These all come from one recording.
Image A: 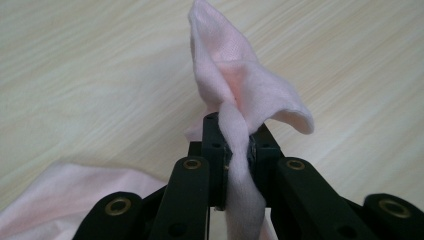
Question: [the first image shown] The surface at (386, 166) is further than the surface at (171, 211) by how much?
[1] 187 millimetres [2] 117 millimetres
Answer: [2] 117 millimetres

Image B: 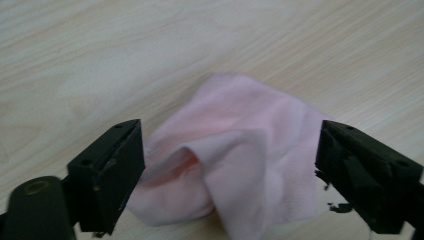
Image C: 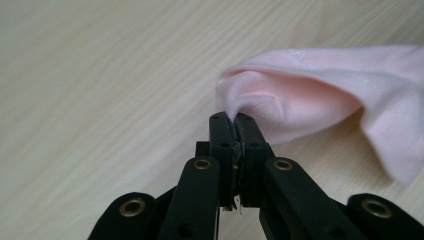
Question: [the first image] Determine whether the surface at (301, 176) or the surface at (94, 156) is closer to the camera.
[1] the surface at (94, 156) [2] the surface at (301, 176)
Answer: [2] the surface at (301, 176)

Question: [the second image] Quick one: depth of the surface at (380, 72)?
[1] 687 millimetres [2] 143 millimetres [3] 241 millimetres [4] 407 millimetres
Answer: [2] 143 millimetres

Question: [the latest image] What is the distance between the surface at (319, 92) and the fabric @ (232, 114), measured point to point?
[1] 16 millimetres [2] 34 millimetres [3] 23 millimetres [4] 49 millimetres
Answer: [4] 49 millimetres

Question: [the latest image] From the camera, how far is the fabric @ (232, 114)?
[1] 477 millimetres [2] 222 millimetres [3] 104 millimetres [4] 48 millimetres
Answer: [3] 104 millimetres

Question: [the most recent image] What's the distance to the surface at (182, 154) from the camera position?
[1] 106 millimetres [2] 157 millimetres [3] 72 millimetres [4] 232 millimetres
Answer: [2] 157 millimetres

